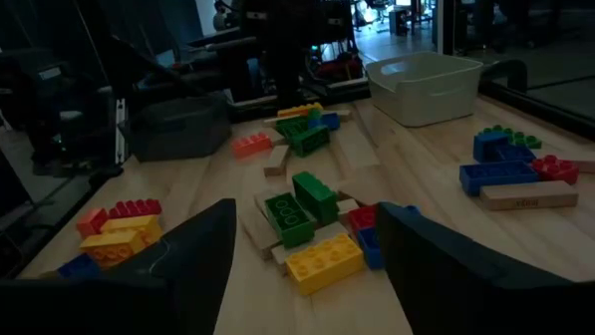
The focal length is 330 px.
is the small blue brick at (368, 235) too far away for the fingertips if they can only reach 0.3m? no
Imagine sliding the green brick at (290, 221) to where the small blue brick at (368, 235) is: how far left/right, up/down and forward/back does it go, by the camera's axes? right by 0.071m, down by 0.009m, back by 0.018m
